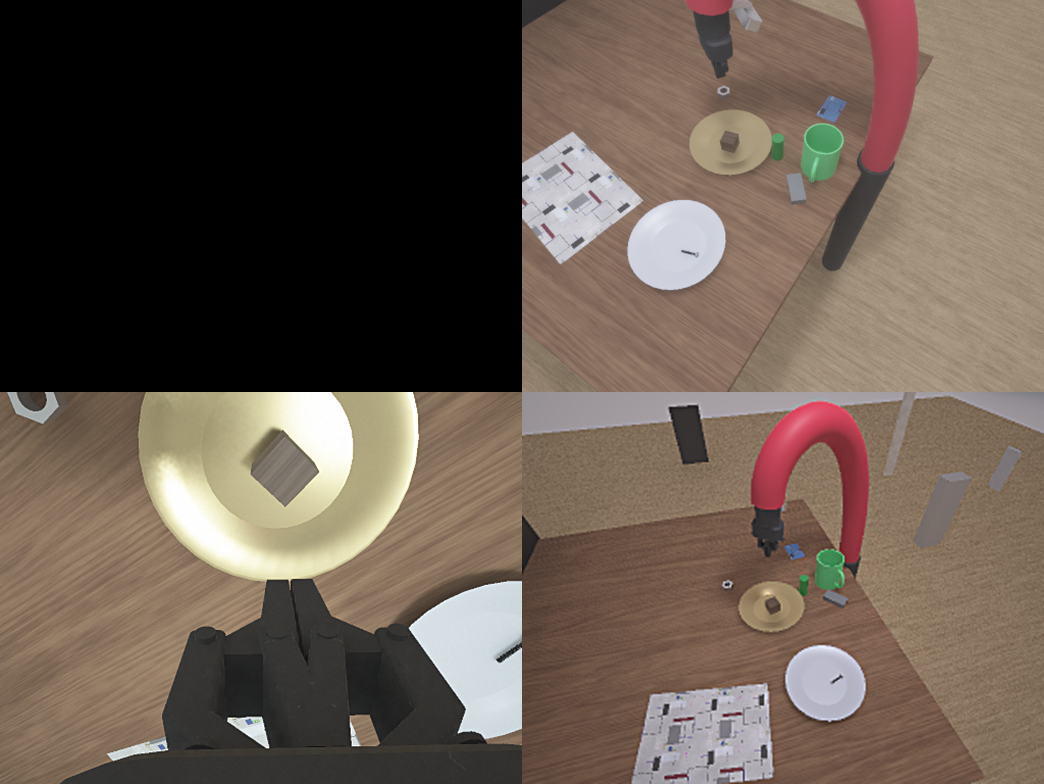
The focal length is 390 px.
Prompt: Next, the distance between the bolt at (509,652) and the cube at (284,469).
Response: 29.9 centimetres.

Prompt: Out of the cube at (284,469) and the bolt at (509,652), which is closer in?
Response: The cube.

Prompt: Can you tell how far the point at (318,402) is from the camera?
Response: 28.6 centimetres.

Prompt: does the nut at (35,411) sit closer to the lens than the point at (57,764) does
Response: Yes.

